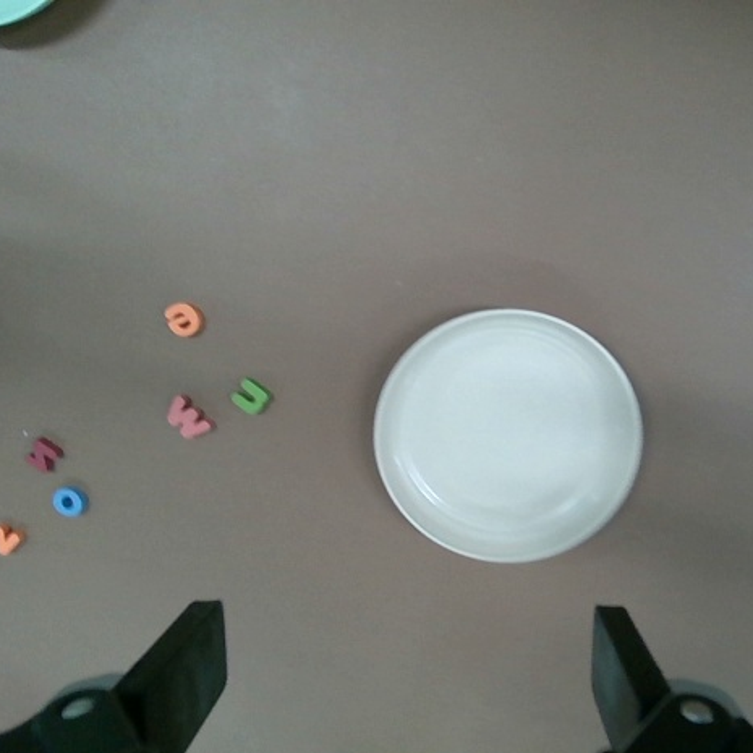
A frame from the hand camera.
Relative to the gripper, how far over to the left or right is the bare beige plate at (510, 436), in inches?
Answer: 2.2 inches to the right
If the hand keeps moving straight where it points, how far until the fingertips are level with the bare beige plate at (510, 436), in inches?
Answer: 12.8 inches
